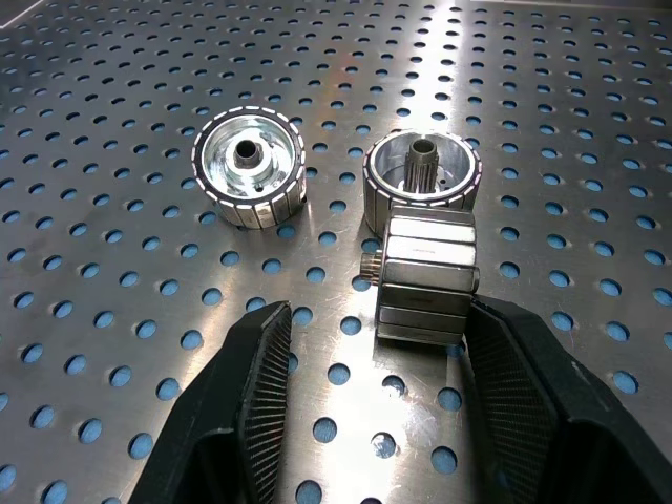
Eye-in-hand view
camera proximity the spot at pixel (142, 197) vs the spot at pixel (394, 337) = the spot at pixel (394, 337)
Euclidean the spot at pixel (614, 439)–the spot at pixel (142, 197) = 0.155 metres
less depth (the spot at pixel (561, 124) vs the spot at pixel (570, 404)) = the spot at pixel (570, 404)
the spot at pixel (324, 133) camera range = 0.173 metres
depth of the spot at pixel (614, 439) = 0.061 metres
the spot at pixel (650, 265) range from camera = 0.130 metres
